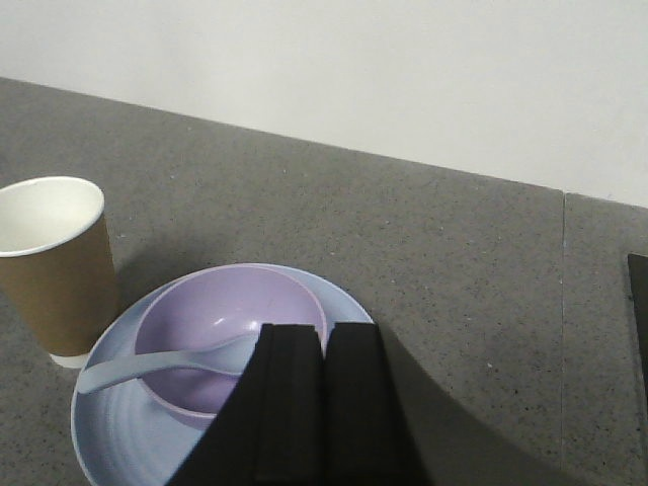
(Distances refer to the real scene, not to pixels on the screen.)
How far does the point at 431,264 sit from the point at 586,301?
5.59 inches

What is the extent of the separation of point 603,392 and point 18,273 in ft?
1.41

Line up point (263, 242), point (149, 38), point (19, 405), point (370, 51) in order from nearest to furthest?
point (19, 405), point (263, 242), point (370, 51), point (149, 38)

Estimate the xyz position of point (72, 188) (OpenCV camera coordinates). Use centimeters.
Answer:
(-19.1, -2.9, 38.3)

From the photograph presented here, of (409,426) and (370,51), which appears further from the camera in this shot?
(370,51)

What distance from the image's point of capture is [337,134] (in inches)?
26.98

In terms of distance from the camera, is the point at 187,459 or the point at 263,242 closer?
the point at 187,459

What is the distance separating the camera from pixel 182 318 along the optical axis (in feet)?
1.29

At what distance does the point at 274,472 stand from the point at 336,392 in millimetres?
23

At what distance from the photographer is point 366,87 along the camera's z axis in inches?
24.90

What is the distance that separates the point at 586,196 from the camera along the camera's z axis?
60.5 centimetres

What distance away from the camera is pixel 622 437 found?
0.36 meters

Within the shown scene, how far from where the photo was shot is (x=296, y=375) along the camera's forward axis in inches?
3.60

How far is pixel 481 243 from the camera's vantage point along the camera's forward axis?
531mm

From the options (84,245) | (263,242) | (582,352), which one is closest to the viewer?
(84,245)

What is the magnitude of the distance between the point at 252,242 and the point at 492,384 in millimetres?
267

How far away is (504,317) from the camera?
1.475 ft

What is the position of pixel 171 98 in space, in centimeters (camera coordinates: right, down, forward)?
(-23.0, -19.3, 75.6)

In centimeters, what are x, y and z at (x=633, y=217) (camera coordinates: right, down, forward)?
(34.8, -1.2, 57.5)

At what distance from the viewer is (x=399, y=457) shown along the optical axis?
0.07 meters

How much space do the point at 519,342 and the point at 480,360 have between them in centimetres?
4.3

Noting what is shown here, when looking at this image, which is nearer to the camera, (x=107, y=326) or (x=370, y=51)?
(x=107, y=326)

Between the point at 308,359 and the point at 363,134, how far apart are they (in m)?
0.59
